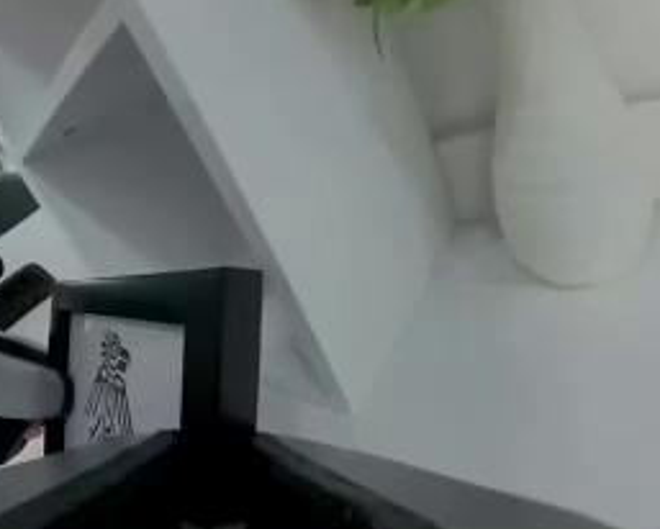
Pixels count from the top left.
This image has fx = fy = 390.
**What distance separates the point at column 127, row 65 from the camera? (Unit: mm) A rough figure will do. Leave out the unit.**
205

**please estimate depth for the point at column 193, row 342
(Unit: mm) A rough figure will do. Leave out the unit.**
100

**distance camera the point at column 73, row 139
(Unit: mm) A rough figure will do. Leave out the unit.**
321

**Estimate the distance between the camera and the point at column 545, row 88. (Unit: mm) A rough figure will do. Leave out the unit.**
198

**How far is the point at column 558, row 44 to the point at column 217, row 98? (Unit: mm) A rough figure will do. Leave out the unit.**
180

**Which one is farther, camera-wise: the point at column 425, row 378 or the point at column 558, row 44?**
point at column 425, row 378

